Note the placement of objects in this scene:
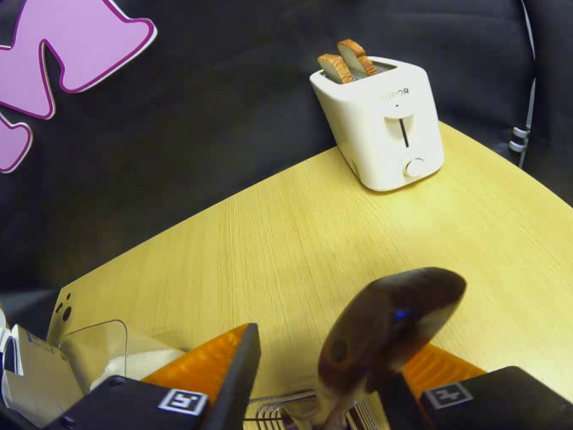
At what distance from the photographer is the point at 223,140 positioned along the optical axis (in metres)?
0.415

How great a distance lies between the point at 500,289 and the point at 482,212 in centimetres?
11.1

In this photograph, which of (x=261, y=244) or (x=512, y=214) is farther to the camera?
(x=261, y=244)

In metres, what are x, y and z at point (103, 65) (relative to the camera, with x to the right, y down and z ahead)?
(-0.236, -0.214, 0.234)

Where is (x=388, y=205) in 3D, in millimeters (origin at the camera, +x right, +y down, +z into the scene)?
(131, -13, 334)

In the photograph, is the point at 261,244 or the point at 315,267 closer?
the point at 315,267

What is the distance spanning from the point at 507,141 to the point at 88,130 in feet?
2.720

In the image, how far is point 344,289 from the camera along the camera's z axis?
0.905 ft

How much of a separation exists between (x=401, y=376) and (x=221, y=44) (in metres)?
0.415

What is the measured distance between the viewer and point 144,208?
46.2 centimetres

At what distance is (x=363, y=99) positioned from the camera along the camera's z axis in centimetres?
25.0

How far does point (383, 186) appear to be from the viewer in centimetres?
33.2

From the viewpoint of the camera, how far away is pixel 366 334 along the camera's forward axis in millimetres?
61

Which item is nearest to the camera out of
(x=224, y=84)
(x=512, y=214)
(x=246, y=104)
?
(x=512, y=214)

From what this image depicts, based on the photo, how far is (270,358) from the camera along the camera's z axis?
249 millimetres

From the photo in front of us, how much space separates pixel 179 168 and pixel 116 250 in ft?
0.932

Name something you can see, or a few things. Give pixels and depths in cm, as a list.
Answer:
- wooden spoon (378, 340): 5.7 cm

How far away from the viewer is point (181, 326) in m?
0.330
